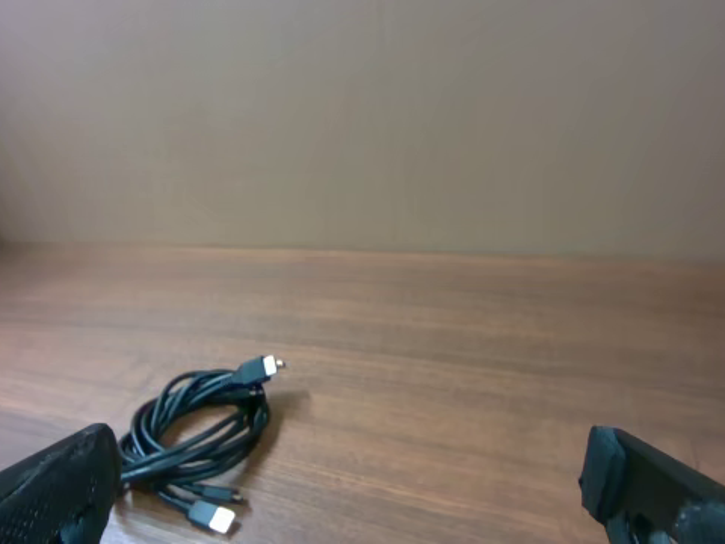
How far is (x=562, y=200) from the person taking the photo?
1.871ft

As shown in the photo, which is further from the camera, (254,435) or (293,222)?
(293,222)

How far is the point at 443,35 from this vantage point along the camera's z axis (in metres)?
0.536

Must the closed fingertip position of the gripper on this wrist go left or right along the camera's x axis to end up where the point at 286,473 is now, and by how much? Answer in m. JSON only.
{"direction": "left", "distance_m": 0.053}

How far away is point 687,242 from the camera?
21.40 inches

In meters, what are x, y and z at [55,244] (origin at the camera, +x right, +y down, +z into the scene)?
(-0.571, -0.052, 0.900)

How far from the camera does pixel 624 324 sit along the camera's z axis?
0.455m

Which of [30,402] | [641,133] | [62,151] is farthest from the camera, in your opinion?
[62,151]

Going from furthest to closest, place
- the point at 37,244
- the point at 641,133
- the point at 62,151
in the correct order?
the point at 37,244, the point at 62,151, the point at 641,133

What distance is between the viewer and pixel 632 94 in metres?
0.500

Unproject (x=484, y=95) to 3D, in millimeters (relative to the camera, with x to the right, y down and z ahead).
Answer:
(137, -198, 550)

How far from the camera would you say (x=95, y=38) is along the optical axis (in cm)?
69.1

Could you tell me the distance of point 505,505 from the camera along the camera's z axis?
0.985 ft

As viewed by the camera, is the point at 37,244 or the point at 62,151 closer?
the point at 62,151

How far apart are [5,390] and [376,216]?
459mm

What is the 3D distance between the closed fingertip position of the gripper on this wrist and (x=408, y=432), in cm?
28.5

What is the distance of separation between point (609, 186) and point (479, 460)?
0.366 meters

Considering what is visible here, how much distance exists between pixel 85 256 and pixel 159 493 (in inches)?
24.22

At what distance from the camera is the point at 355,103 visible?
0.604 metres

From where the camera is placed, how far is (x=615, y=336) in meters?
0.440

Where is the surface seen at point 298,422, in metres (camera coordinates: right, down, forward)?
(-0.051, 0.120, 0.389)

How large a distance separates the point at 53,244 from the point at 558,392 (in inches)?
35.62

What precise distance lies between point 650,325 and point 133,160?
28.91 inches

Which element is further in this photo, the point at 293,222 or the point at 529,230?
the point at 293,222

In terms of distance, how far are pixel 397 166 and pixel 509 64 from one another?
174mm

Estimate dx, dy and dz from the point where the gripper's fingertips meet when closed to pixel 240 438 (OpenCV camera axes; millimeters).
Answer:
(-87, 86, 257)

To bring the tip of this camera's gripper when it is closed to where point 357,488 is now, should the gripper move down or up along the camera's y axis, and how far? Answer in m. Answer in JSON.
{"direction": "down", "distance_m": 0.109}
